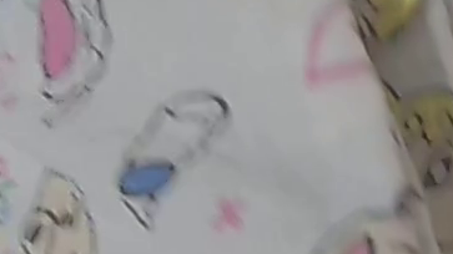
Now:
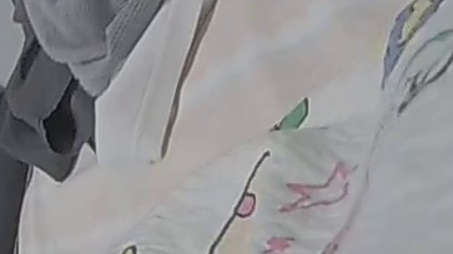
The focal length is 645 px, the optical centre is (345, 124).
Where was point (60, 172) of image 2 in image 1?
out of view
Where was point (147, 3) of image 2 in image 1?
out of view
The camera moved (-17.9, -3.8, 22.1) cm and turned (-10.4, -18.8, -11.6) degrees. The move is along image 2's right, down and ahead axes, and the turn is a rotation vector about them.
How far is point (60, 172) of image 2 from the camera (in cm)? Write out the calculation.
In image 1: out of view, so can't triangulate
Estimated depth ≈ 64.8 cm
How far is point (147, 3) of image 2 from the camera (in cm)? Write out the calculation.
In image 1: out of view, so can't triangulate
Estimated depth ≈ 41.5 cm
